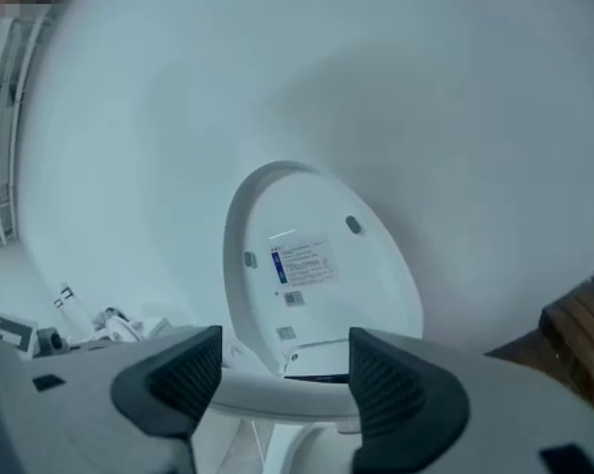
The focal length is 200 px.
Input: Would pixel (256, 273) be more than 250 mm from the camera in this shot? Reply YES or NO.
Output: YES
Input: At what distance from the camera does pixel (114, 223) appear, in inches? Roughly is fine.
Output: 27
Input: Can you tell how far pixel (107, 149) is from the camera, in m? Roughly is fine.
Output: 0.54
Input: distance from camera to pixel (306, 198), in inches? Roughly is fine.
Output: 17
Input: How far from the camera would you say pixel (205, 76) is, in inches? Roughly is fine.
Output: 16
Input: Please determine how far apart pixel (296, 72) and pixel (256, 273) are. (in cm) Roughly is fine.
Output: 49
